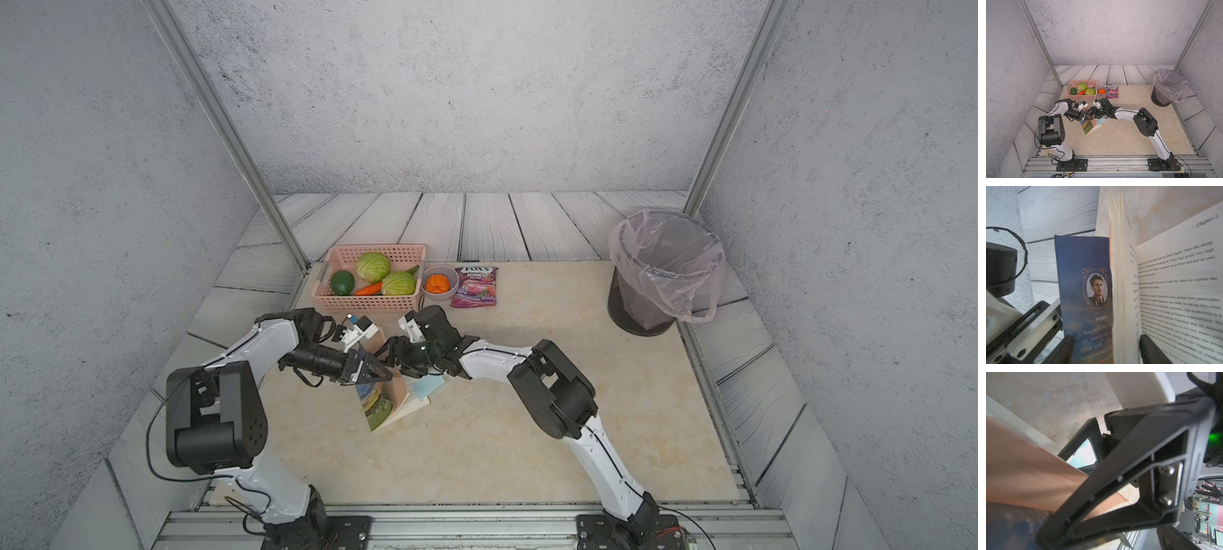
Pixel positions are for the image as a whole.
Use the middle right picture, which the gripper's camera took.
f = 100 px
How far is the book at 1183,291 displaced sideways from the gripper fingers?
[1] 9 centimeters left
[2] 9 centimeters right
[2] 9 centimeters right
Looking down the gripper's axis, how far ahead of the tips is the book at 1183,291? Round it.
4 centimeters
How much should the hand move up or down, in its own frame, to line up with the book at 1183,291?
[1] 2 centimeters down
[2] 2 centimeters up
[2] 2 centimeters up
